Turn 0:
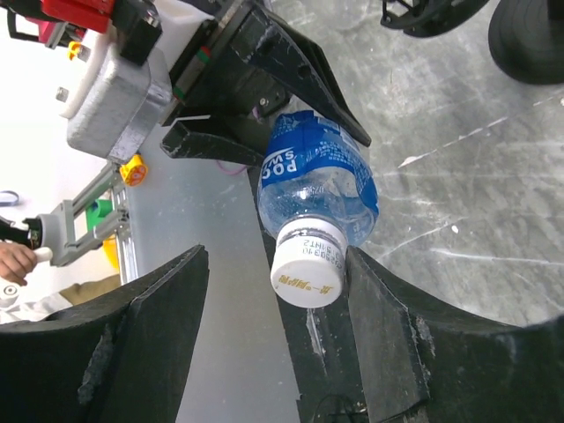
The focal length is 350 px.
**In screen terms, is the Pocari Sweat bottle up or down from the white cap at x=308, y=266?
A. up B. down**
A. up

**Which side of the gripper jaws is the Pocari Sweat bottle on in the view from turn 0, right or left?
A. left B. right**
B. right

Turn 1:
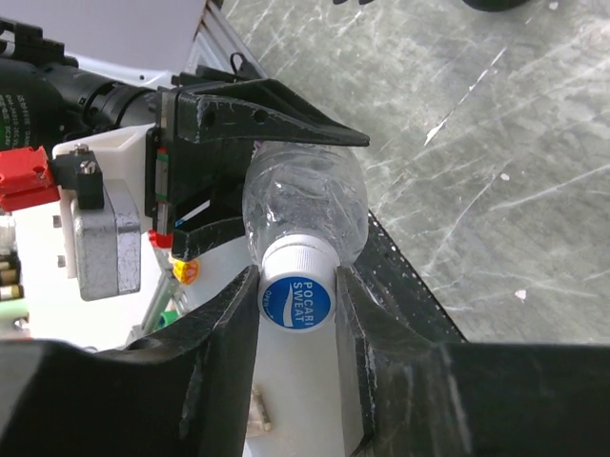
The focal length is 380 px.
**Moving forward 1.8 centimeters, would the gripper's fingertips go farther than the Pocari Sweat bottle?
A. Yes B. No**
B. No

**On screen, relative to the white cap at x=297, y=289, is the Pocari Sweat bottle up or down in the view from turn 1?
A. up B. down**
A. up

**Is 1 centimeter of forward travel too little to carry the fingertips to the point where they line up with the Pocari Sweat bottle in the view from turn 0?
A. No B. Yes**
B. Yes

